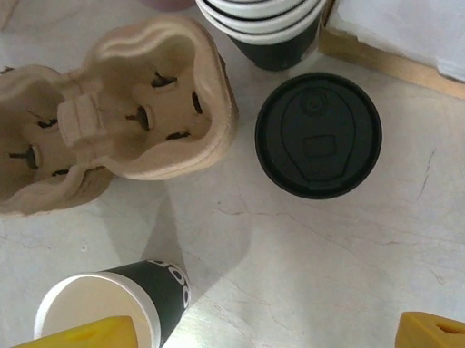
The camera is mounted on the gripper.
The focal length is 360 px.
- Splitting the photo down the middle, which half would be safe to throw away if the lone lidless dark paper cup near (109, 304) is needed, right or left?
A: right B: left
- A
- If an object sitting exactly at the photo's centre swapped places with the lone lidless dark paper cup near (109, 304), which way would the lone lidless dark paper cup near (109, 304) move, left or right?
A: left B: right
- B
